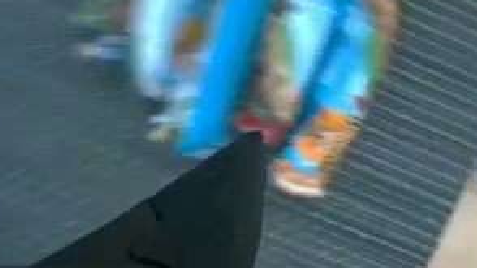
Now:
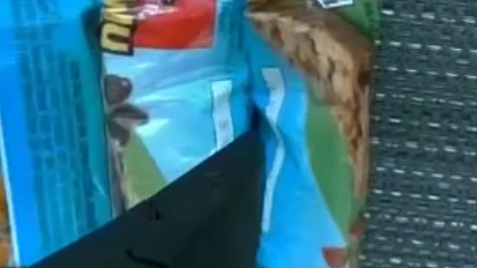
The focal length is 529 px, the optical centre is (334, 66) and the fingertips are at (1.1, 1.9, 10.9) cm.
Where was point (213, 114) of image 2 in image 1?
[323, 22]
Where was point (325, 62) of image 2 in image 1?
[385, 11]
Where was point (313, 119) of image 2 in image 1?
[370, 34]
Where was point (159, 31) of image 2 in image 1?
out of view
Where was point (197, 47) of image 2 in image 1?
out of view
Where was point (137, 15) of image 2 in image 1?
out of view
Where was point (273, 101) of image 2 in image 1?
[350, 23]
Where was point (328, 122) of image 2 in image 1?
[377, 38]
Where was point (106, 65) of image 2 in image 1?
out of view
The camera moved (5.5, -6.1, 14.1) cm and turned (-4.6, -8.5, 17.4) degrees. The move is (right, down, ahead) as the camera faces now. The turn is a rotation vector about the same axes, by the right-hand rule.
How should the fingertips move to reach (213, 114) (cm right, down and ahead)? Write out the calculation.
Match in image 1: (323, 22)
Lens distortion: small
With the camera's turn undone = (323, 22) rotated by (4.6, 8.5, -17.4) degrees = (382, -28)
Parallax in x = 382 - 213 = 169 px
Pixels from centre = 382 - 334 = 48 px
Depth = (focal length * move right - pixels from centre * move ahead) / parallax = (529 * 5.5 - 48 * 14.1) / 169 = (2909.5 - 676.8) / 169 = 2232.7 / 169 = 13.2 cm
Right of the camera = (x - centre x) * depth / focal length = (213 - 334) * 13.2 / 529 = -3.0 cm
Down from the camera = (y - centre y) * depth / focal length = (114 - 66) * 13.2 / 529 = 1.2 cm
From the fingertips = (right, down, depth) - fingertips = (-3.0, 1.2, 13.2) - (1.1, 1.9, 10.9) = (-4.1, -0.7, 2.3) cm
Is that point where the fingertips would close? no
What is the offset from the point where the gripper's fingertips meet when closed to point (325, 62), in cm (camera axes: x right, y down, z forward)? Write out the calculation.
Match in image 1: (385, 11)
Lens distortion: small
With the camera's turn undone = (385, 11) rotated by (4.6, 8.5, -17.4) degrees = (440, -59)
Parallax in y = -59 - 62 = -121 px
Pixels from centre = -59 - 66 = -125 px
Depth = (focal length * move down - pixels from centre * move ahead) / parallax = (529 * (-6.1) - (-125) * 14.1) / (-121) = (-3226.9 - (-1762.5)) / (-121) = -1464.4 / (-121) = 12.1 cm
Right of the camera = (x - centre x) * depth / focal length = (325 - 334) * 12.1 / 529 = -0.2 cm
Down from the camera = (y - centre y) * depth / focal length = (62 - 66) * 12.1 / 529 = -0.1 cm
From the fingertips = (right, down, depth) - fingertips = (-0.2, -0.1, 12.1) - (1.1, 1.9, 10.9) = (-1.3, -2.0, 1.2) cm
Is that point where the fingertips would close? no
